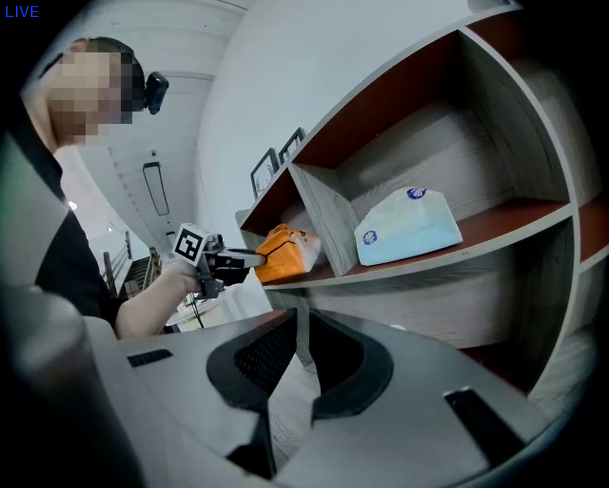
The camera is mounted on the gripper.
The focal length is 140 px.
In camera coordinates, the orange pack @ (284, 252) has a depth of 31cm.
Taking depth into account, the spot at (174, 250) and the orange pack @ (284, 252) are 23cm apart.
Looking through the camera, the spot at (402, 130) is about 19cm away.
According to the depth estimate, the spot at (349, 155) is 27cm from the camera.
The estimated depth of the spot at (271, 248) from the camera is 32cm.
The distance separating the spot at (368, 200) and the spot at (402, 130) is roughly 15cm.
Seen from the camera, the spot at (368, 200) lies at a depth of 28cm.
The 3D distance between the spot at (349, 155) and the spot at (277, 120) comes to 29cm.
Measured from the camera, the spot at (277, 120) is 37cm away.
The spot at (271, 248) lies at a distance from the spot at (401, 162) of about 32cm.
